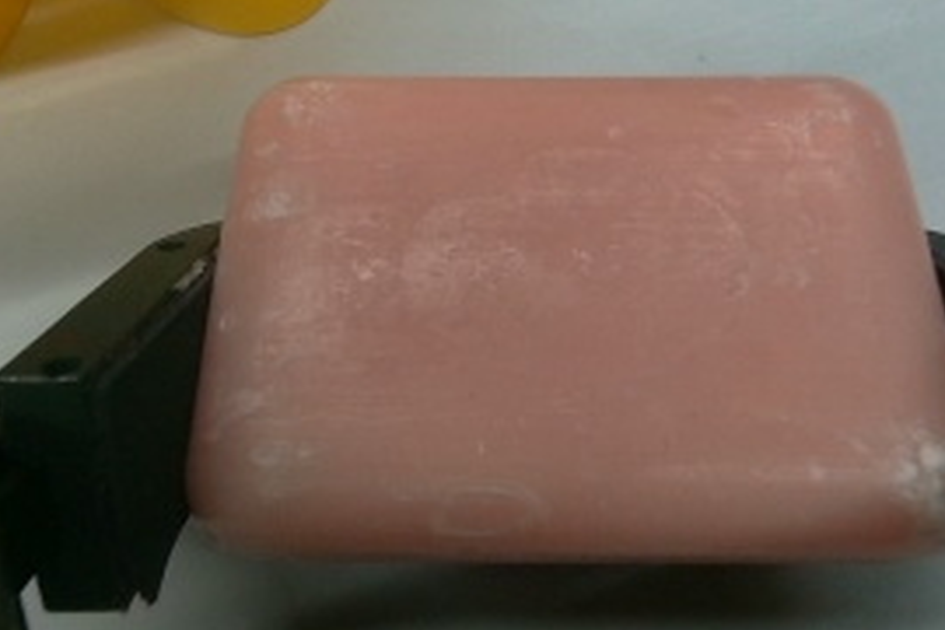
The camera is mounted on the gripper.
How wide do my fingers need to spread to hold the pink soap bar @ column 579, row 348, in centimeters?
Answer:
4.7 centimeters
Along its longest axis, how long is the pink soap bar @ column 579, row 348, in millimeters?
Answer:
70 millimeters
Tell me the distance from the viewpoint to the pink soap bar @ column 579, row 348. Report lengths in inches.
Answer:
2.7 inches
